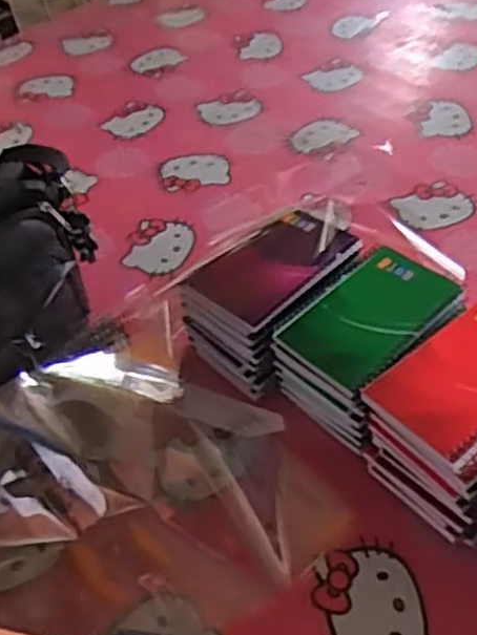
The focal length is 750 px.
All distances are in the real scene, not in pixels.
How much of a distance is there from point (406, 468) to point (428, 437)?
1.59 inches

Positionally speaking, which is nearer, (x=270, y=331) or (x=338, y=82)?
(x=270, y=331)

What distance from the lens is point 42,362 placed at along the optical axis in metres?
0.63

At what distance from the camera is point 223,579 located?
53.6cm

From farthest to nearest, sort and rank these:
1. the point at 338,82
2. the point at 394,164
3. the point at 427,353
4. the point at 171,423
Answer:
the point at 338,82 > the point at 394,164 > the point at 171,423 > the point at 427,353

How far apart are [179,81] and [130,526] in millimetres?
672

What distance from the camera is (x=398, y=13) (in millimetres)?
1097

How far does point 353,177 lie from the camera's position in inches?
31.70

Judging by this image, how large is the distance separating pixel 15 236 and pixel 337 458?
1.028ft

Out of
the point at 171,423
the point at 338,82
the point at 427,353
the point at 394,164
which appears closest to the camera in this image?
the point at 427,353

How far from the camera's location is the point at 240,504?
0.57 meters

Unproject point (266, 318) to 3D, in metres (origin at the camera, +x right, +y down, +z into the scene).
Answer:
(0.021, 0.001, 0.572)

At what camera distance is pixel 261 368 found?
24.06 inches

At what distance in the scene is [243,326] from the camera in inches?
22.85

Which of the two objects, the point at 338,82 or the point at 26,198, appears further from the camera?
the point at 338,82

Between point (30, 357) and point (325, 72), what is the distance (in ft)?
1.98

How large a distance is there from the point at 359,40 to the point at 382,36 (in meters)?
0.03

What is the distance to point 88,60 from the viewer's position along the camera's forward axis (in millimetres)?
1099

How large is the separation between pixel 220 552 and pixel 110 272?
338mm

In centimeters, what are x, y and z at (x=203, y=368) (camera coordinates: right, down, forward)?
(-3.1, 4.5, 66.4)

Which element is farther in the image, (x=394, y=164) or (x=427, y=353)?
(x=394, y=164)

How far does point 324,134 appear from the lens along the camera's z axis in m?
0.89

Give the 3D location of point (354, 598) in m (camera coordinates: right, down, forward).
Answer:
(0.079, 0.191, 0.512)
